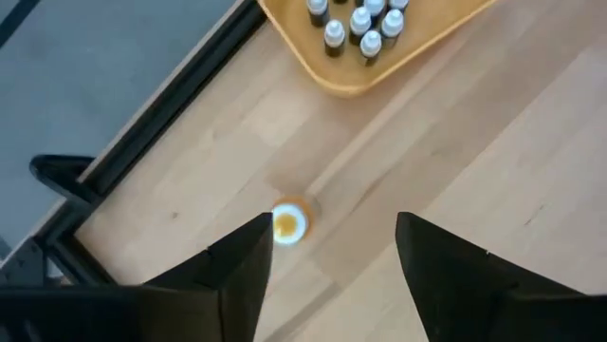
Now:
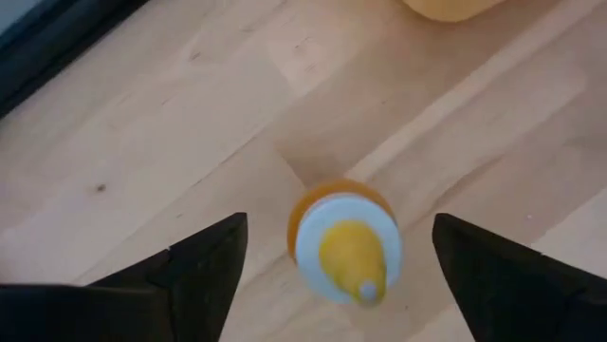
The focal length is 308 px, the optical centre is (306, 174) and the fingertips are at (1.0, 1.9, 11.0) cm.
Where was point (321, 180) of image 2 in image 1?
[293, 196]
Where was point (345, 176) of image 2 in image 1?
[306, 192]
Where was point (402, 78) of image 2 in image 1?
[330, 132]
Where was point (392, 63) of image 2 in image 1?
[323, 124]
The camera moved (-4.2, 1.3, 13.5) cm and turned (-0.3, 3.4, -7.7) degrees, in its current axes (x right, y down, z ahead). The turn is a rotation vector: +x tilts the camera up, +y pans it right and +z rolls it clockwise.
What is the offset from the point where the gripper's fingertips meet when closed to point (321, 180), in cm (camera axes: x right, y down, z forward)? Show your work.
Same point in image 1: (293, 196)
Lens distortion: small
With the camera's turn undone = (293, 196) rotated by (0.3, -3.4, 7.7) degrees = (272, 191)
Disparity in x = 272 - 321 = -49 px
Pixels from centre = 272 - 306 = -34 px
Depth = (focal length · move right - pixels from centre · move ahead) / disparity = (308 · (-4.2) - (-34) · 13.5) / (-49) = (-1293.6 - (-459)) / (-49) = -834.6 / (-49) = 17.0 cm
Right of the camera = (x - centre x) · depth / focal length = (321 - 306) · 17.0 / 308 = 0.8 cm
Down from the camera = (y - centre y) · depth / focal length = (180 - 174) · 17.0 / 308 = 0.3 cm
Offset = (right, down, depth) - fingertips = (0.8, 0.3, 17.0) - (1.0, 1.9, 11.0) = (-0.2, -1.6, 6.0) cm
Between the fingers? no
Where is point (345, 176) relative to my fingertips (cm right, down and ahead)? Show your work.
Same point in image 1: (306, 192)
Lens distortion: small
With the camera's turn undone = (306, 192) rotated by (0.3, -3.4, 7.7) degrees = (285, 189)
Disparity in x = 285 - 345 = -60 px
Pixels from centre = 285 - 306 = -21 px
Depth = (focal length · move right - pixels from centre · move ahead) / disparity = (308 · (-4.2) - (-21) · 13.5) / (-60) = (-1293.6 - (-283.5)) / (-60) = -1010.1 / (-60) = 16.8 cm
Right of the camera = (x - centre x) · depth / focal length = (345 - 306) · 16.8 / 308 = 2.1 cm
Down from the camera = (y - centre y) · depth / focal length = (176 - 174) · 16.8 / 308 = 0.1 cm
Offset = (right, down, depth) - fingertips = (2.1, 0.1, 16.8) - (1.0, 1.9, 11.0) = (1.1, -1.8, 5.8) cm
Between the fingers? no
